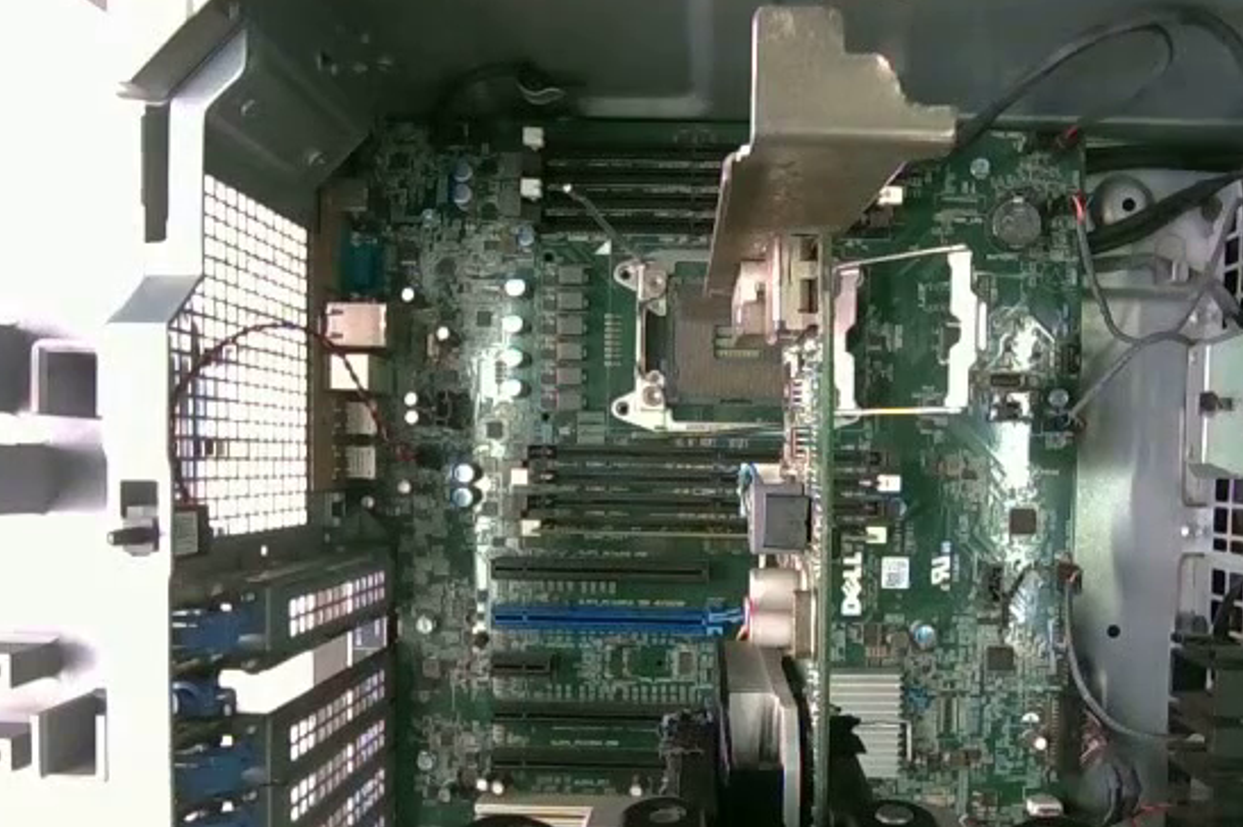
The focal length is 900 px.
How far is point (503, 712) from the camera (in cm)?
37.3
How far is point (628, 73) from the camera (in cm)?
33.4
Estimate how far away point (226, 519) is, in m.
0.283
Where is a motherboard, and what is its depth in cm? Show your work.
Pixel: (585, 496)
Edge pixels: (348, 486), (1073, 476)
Apparent span = sqrt((1073 - 348)**2 + (486 - 476)**2) = 725 px
Real span ~ 30.0 cm
Depth = focal length * real span / apparent span = 900 * 30.0 / 725 = 37.2 cm
